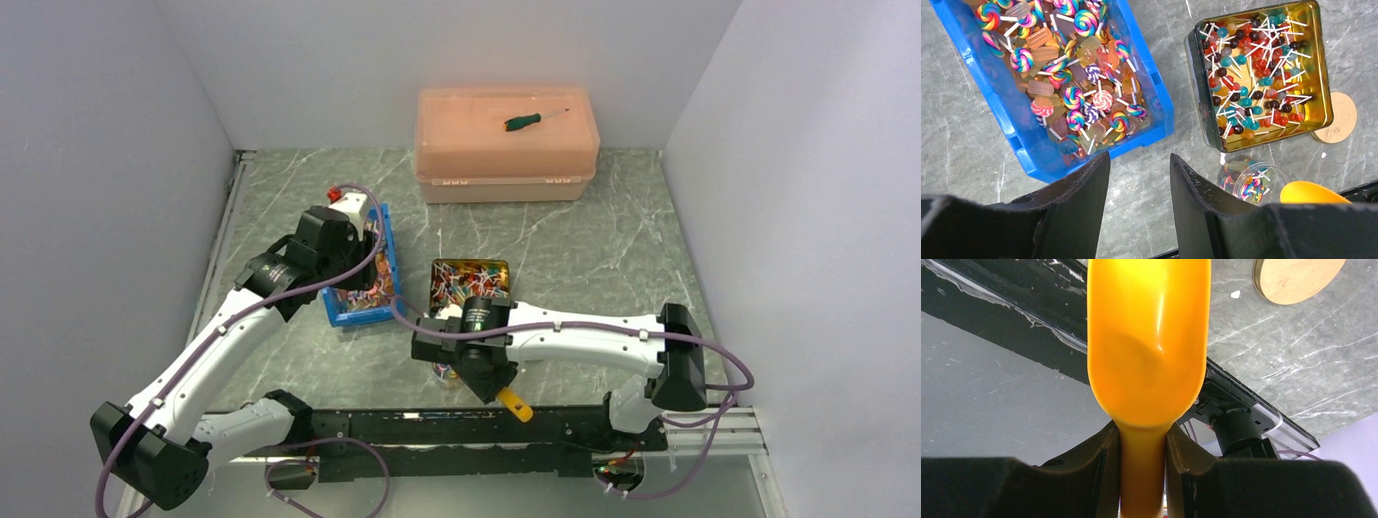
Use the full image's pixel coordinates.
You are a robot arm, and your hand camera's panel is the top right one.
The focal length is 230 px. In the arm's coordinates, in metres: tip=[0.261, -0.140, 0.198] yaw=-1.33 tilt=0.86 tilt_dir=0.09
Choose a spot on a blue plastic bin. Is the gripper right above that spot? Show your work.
Blue plastic bin: at (988, 81)
Going straight down, the gripper lands at: (1126, 140)
Gap right in the image ≈ -0.124 m
Gap up in the image ≈ 0.057 m
Image right, in the arm's axes = (cos(yaw), sin(yaw)) = (cos(-1.33), sin(-1.33)) = (0.238, -0.971)
Image up, in the arm's axes = (-sin(yaw), cos(yaw)) = (0.971, 0.238)
Move = gap right × image right + gap up × image up = -0.124 × (0.238, -0.971) + 0.057 × (0.971, 0.238) = (0.026, 0.134) m
Target = tip + move = (0.261, -0.140) + (0.026, 0.134) = (0.287, -0.006) m
Length of the move = √(0.026² + 0.134²) = 0.136 m
Lined up (within 0.02 m)? 0.136 ≥ 0.02, so no
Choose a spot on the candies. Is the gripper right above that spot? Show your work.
Candies: at (1077, 103)
Going straight down, the gripper lands at: (1126, 140)
Gap right in the image ≈ -0.057 m
Gap up in the image ≈ 0.045 m
Image right, in the arm's axes = (cos(yaw), sin(yaw)) = (cos(-1.33), sin(-1.33)) = (0.238, -0.971)
Image up, in the arm's axes = (-sin(yaw), cos(yaw)) = (0.971, 0.238)
Move = gap right × image right + gap up × image up = -0.057 × (0.238, -0.971) + 0.045 × (0.971, 0.238) = (0.030, 0.066) m
Target = tip + move = (0.261, -0.140) + (0.030, 0.066) = (0.291, -0.074) m
Length of the move = √(0.030² + 0.066²) = 0.072 m
Lined up (within 0.02 m)? 0.072 ≥ 0.02, so no
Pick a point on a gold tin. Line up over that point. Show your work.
Gold tin: at (1321, 81)
Going straight down, the gripper lands at: (1126, 140)
Gap right in the image ≈ 0.274 m
Gap up in the image ≈ 0.081 m
Image right, in the arm's axes = (cos(yaw), sin(yaw)) = (cos(-1.33), sin(-1.33)) = (0.238, -0.971)
Image up, in the arm's axes = (-sin(yaw), cos(yaw)) = (0.971, 0.238)
Move = gap right × image right + gap up × image up = 0.274 × (0.238, -0.971) + 0.081 × (0.971, 0.238) = (0.144, -0.247) m
Target = tip + move = (0.261, -0.140) + (0.144, -0.247) = (0.405, -0.387) m
Length of the move = √(0.144² + (-0.247)²) = 0.286 m
Lined up already (within 0.02 m)? 0.286 ≥ 0.02, so no
